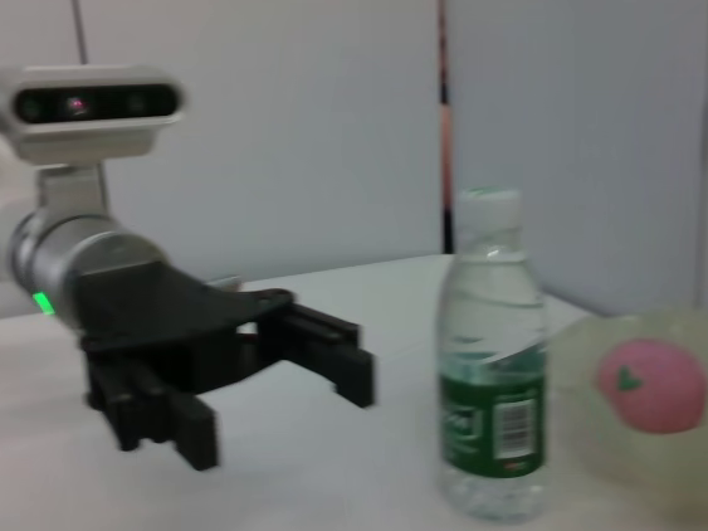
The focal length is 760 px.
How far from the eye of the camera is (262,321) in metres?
0.369

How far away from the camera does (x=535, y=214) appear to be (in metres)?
0.819

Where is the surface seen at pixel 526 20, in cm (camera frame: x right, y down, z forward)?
(17.3, -24.6, 77.2)

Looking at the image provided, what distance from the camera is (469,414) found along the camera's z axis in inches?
15.60

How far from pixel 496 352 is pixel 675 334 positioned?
235 mm

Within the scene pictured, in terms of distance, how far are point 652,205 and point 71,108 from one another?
1.587 ft

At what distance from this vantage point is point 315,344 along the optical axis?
1.170 feet

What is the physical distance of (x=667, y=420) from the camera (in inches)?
18.65

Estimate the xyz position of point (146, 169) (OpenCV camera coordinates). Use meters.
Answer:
(-0.229, -0.106, 0.844)

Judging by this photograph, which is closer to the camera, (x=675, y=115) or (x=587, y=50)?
(x=675, y=115)

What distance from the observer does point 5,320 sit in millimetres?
788

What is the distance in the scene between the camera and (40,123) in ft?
1.183

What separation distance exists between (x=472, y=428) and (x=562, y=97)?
0.445 meters

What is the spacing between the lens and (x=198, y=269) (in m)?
0.893

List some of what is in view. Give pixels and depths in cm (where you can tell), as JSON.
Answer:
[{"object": "water bottle", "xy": [491, 385]}, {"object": "pink peach", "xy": [649, 385], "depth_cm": 47.6}]

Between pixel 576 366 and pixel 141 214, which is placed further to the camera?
pixel 141 214

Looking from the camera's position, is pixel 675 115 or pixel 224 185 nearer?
pixel 675 115

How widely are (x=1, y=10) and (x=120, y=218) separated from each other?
236 millimetres
